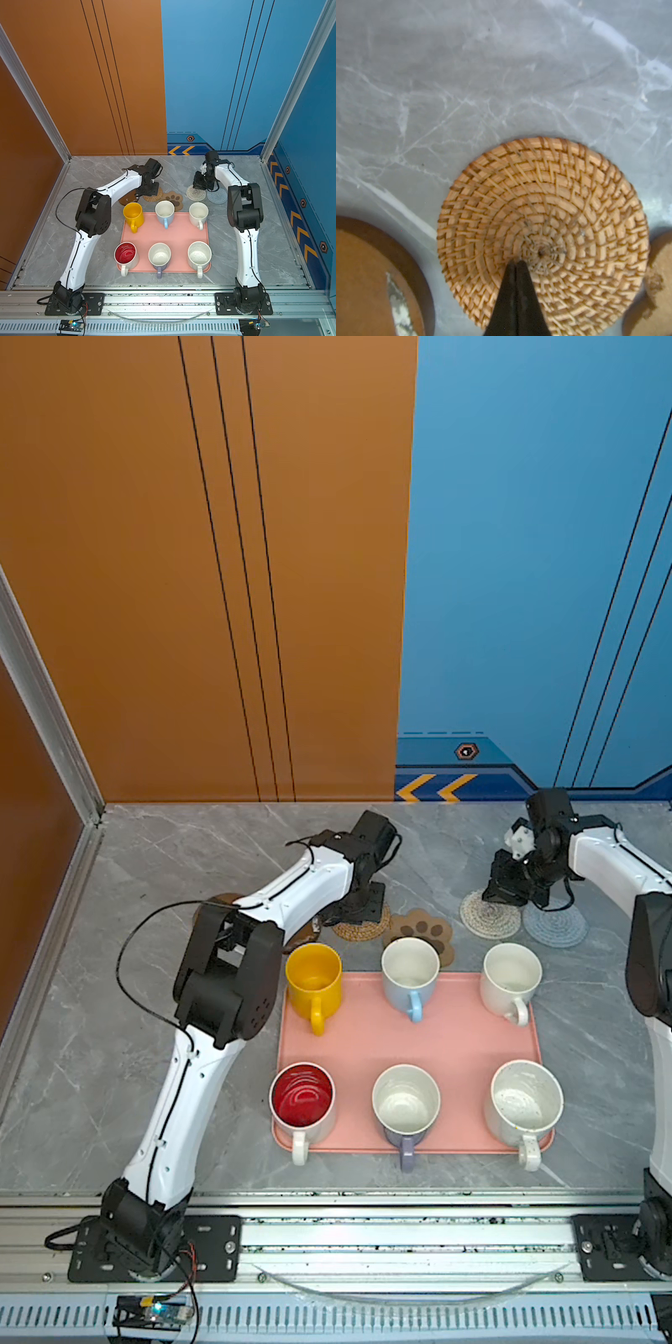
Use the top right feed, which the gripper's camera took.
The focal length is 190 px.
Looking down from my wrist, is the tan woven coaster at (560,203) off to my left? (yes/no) No.
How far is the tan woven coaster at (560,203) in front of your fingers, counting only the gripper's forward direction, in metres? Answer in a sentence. The tan woven coaster at (560,203) lies ahead of the gripper tips, along the gripper axis, by 0.013 metres.
